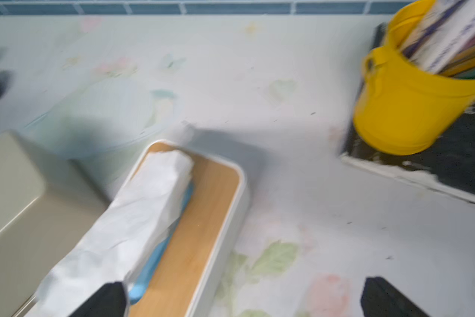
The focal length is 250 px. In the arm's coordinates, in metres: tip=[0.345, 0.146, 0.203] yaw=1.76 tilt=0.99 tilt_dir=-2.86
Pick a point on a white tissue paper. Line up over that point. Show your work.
White tissue paper: pixel (109, 255)
Where the gripper would land: (264, 296)
Gap right in the image ~ -0.106 m
Gap up in the image ~ 0.022 m
Image right, in the arm's axes = (cos(yaw), sin(yaw)) = (cos(1.76), sin(1.76)) = (-0.188, 0.982)
Image up, in the arm's axes = (-sin(yaw), cos(yaw)) = (-0.982, -0.188)
Move = gap right * image right + gap up * image up = -0.106 * (-0.188, 0.982) + 0.022 * (-0.982, -0.188) = (-0.002, -0.108) m
Target = tip + move = (0.345, 0.146) + (-0.002, -0.108) = (0.343, 0.038) m
Distance to move = sqrt((-0.002)**2 + (-0.108)**2) = 0.108 m
Lined up before the move (within 0.02 m)? 0.108 >= 0.02, so no
